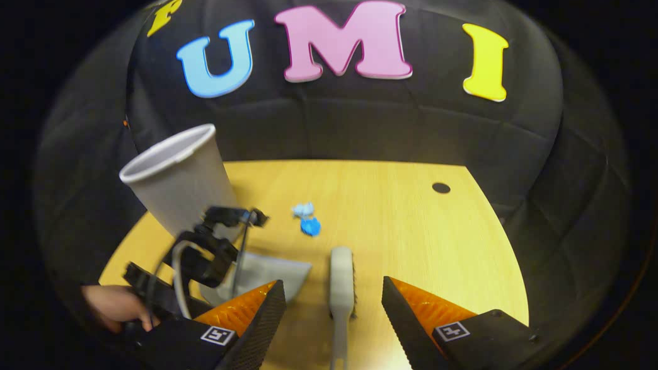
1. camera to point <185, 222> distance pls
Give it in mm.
It's about 308 mm away.
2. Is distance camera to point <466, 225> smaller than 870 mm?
Yes
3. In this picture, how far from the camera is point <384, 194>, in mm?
Looks like 532 mm.
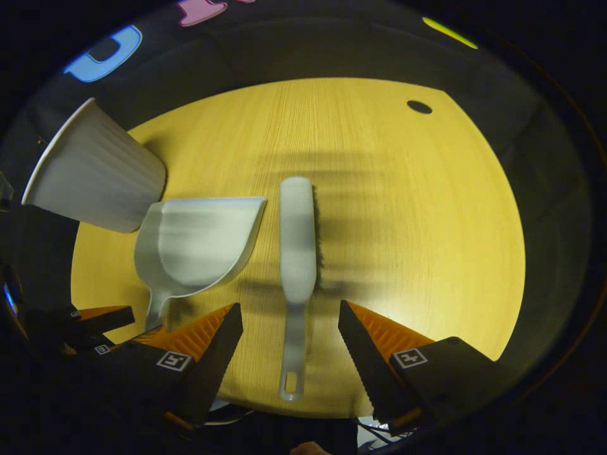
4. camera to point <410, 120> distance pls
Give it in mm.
It's about 282 mm away.
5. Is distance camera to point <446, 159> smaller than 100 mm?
No
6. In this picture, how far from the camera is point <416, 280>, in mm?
Looks like 208 mm.
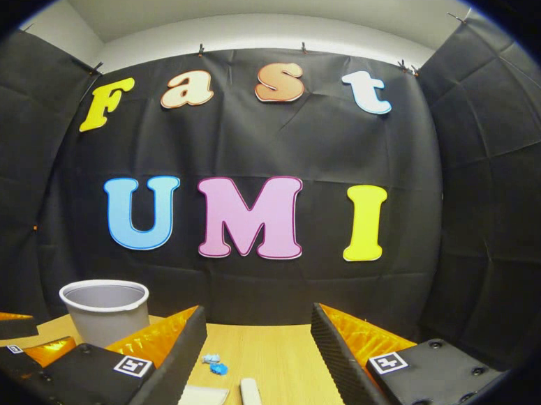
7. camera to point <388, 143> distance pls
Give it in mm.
It's about 773 mm away.
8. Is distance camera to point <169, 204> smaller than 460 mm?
No
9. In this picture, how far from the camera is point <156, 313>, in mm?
Looks like 687 mm.
